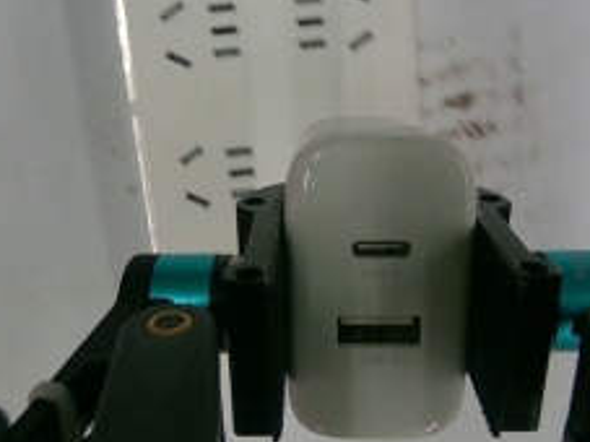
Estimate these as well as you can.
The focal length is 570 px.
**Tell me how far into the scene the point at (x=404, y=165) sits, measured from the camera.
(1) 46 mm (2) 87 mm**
2

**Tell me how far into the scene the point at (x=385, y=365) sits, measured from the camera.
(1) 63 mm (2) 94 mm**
2

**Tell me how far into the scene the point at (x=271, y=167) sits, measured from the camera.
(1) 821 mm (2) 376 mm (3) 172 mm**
3

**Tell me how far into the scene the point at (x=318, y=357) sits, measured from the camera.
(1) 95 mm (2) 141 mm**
1

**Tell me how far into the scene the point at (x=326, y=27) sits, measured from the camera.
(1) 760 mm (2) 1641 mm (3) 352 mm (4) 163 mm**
4

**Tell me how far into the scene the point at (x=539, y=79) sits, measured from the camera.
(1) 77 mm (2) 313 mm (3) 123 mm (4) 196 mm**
4

